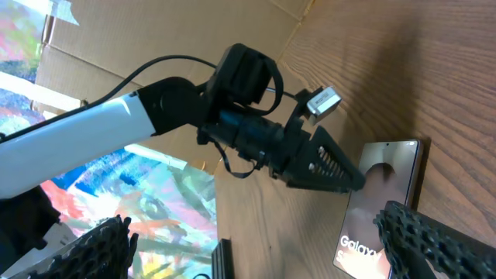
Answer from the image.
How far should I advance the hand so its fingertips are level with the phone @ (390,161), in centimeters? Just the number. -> 17.8
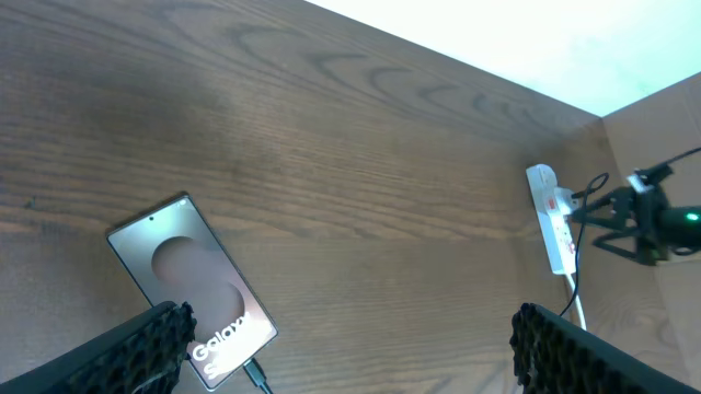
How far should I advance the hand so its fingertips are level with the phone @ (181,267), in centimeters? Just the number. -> 18.9
